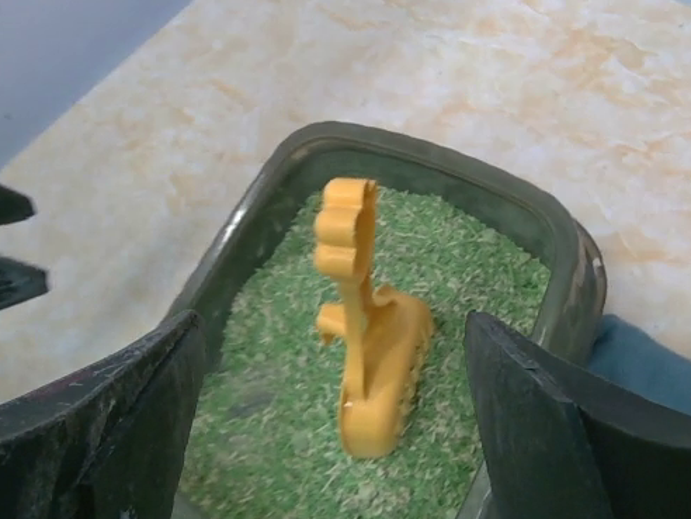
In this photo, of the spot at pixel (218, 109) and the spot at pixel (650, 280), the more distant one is the spot at pixel (218, 109).
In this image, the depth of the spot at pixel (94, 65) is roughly 65.7cm.
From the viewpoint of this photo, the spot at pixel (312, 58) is 57.3cm away.
